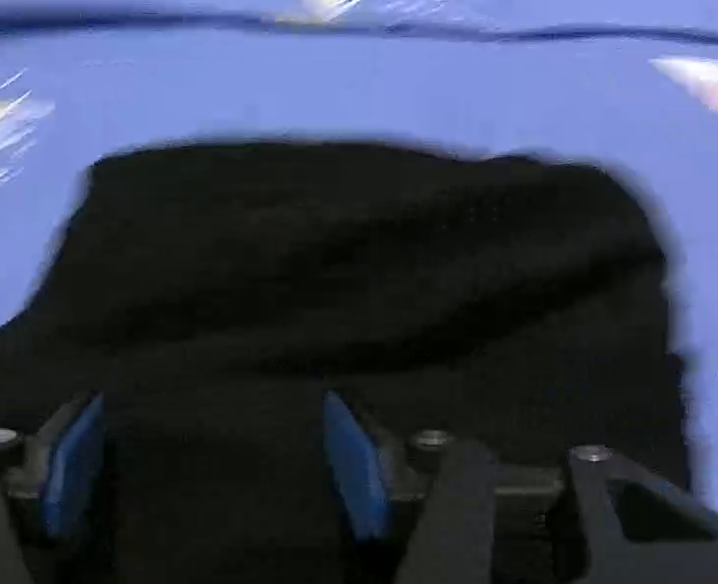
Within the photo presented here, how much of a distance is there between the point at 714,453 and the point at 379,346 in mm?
126

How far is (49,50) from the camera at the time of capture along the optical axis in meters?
0.547

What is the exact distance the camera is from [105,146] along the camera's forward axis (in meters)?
0.415

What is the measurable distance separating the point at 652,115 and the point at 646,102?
0.049ft

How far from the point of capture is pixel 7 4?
0.604 meters

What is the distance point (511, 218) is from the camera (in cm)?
19.4

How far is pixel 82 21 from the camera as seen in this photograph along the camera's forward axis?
59.2 cm

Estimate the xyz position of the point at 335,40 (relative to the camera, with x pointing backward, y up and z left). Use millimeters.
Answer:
(-498, 177, 13)

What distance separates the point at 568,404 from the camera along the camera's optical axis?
16.9 cm

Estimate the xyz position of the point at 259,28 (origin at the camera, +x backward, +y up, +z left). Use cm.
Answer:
(-52.8, 20.0, 7.1)

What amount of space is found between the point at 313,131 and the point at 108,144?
0.414 ft

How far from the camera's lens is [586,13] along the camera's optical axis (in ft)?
1.521

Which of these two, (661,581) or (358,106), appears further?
(358,106)

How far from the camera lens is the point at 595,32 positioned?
0.460 m

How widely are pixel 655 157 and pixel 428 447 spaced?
302 millimetres

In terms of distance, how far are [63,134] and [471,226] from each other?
0.333 metres

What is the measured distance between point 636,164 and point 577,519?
0.302 metres

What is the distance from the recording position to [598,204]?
0.663ft

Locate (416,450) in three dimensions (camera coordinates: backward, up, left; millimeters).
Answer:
(-97, -21, -8)
